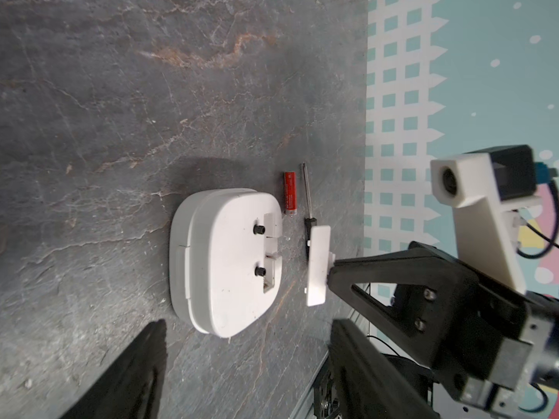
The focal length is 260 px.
What distance is the alarm at (220,258) from the robot's fingertips? Measure in cm. About 6.5 centimeters
